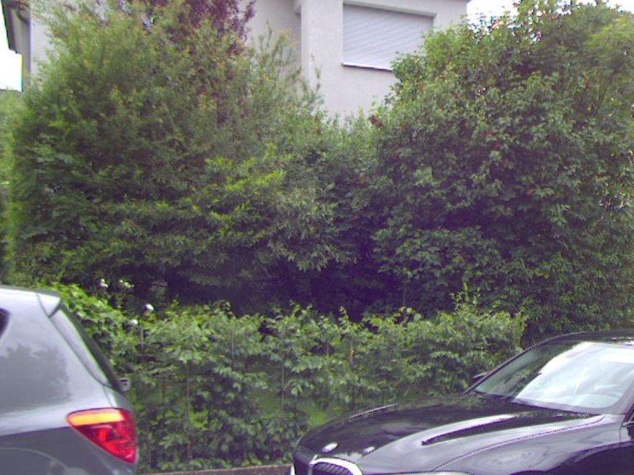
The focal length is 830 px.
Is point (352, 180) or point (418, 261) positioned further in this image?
point (352, 180)

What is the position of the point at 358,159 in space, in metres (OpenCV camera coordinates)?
(0.69, -1.20, 13.44)

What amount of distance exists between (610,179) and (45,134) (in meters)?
8.17

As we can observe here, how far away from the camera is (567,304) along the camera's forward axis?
1209 centimetres

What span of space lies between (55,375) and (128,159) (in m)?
8.83

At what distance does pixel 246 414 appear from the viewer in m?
7.43

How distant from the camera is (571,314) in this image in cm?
1257

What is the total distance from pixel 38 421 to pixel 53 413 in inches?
3.2

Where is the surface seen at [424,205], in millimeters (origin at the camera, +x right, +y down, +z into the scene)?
(1607, -448, 12192)

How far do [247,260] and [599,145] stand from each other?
541 centimetres

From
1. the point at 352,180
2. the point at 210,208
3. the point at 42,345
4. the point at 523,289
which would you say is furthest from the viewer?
the point at 352,180

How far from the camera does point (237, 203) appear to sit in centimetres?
1140

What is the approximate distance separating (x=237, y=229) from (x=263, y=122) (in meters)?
2.88

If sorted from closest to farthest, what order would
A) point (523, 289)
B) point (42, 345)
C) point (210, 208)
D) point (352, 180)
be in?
point (42, 345)
point (210, 208)
point (523, 289)
point (352, 180)

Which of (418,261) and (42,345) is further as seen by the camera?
(418,261)

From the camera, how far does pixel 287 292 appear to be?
1414 centimetres

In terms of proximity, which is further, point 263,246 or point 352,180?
point 352,180

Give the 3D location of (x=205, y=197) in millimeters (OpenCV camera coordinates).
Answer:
(-1466, -509, 11409)

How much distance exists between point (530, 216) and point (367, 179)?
97.1 inches

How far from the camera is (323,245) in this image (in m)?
12.4

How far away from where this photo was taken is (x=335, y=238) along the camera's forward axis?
41.3 feet

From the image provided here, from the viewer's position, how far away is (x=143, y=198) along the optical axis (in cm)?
1159

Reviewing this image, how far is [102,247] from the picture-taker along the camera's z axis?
1125cm
